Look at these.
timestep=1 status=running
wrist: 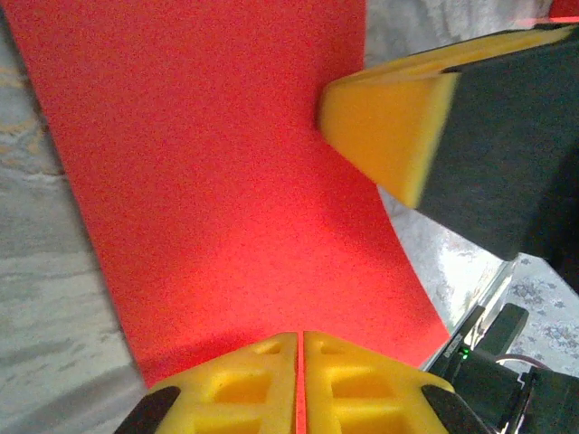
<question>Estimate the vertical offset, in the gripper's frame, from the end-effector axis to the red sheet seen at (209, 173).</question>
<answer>4.3 cm up</answer>
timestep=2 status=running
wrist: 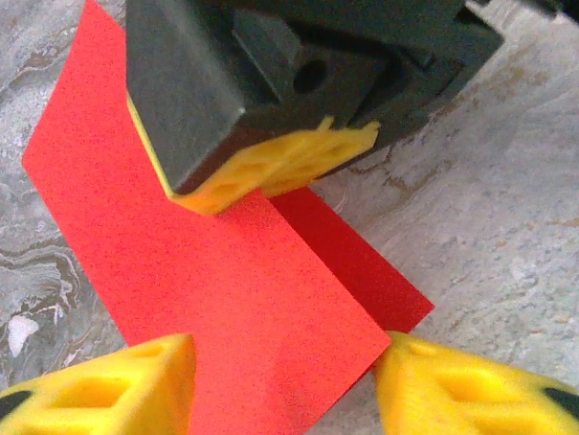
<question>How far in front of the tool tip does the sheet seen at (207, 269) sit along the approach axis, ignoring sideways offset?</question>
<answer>2.2 cm</answer>
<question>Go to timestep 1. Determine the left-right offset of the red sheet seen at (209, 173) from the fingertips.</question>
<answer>2.3 cm left</answer>
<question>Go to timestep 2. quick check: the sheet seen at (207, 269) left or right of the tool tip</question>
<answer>left</answer>
